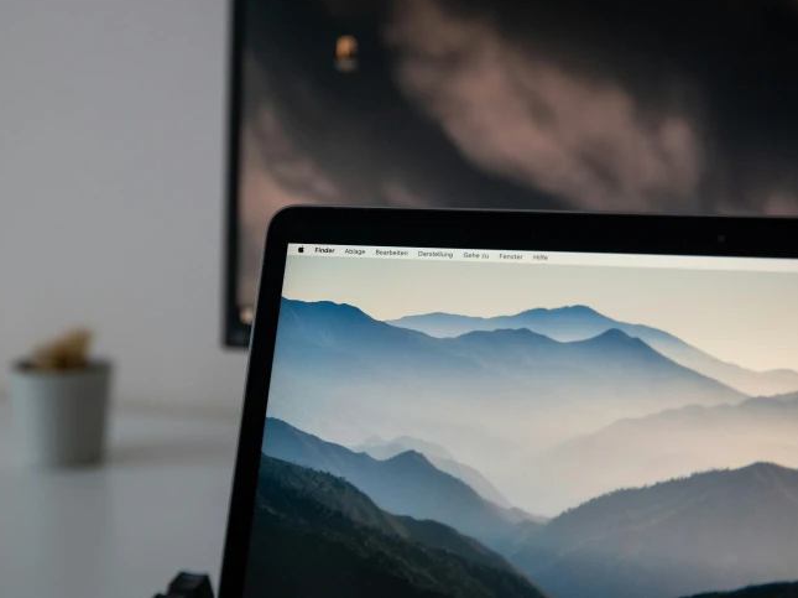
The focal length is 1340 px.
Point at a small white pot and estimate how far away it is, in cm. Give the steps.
Pixel: (61, 414)
Endpoints: (53, 372), (71, 464)
Apparent span = √((71 − 53)² + (464 − 372)²) = 94 px
Physical span ≈ 7.0 cm
Distance from the camera = focal length × physical span ÷ apparent span = 1340 × 7.0 ÷ 94 = 99.8 cm
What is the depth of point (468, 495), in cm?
67.7
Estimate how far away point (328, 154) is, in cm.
100.7
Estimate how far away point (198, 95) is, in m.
1.116
